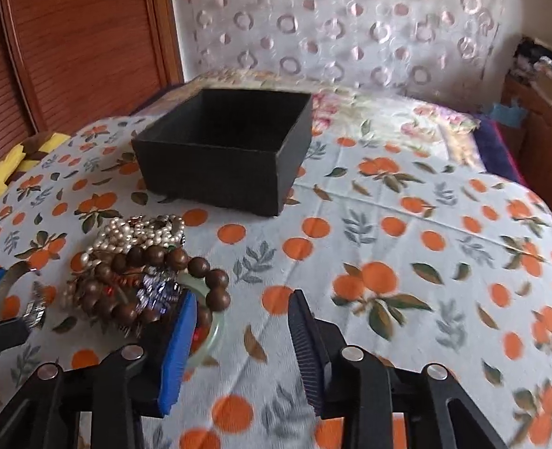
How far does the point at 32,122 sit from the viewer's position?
621 millimetres

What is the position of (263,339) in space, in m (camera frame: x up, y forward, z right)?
(-0.064, 0.153, -0.006)

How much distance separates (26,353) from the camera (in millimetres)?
128

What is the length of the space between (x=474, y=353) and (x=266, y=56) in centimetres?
217.9

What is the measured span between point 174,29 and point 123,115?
135.0 centimetres

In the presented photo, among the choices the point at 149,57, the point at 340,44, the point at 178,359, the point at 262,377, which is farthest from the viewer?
the point at 340,44

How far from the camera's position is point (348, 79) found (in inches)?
72.12

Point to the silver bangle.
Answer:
(9, 279)

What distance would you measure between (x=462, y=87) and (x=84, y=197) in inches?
86.17

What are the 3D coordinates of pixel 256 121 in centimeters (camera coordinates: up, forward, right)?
(10.9, 29.4, -1.9)

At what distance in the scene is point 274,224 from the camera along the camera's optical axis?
0.217 m

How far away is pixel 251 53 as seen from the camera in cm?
188.1

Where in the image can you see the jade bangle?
(216, 330)

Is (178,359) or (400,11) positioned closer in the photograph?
(178,359)

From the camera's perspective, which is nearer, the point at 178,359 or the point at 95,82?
the point at 178,359

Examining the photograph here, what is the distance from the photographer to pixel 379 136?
2.920 ft

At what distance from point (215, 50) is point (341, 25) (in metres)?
0.971

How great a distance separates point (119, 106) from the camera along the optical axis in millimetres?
985

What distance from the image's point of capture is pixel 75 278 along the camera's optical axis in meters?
0.172
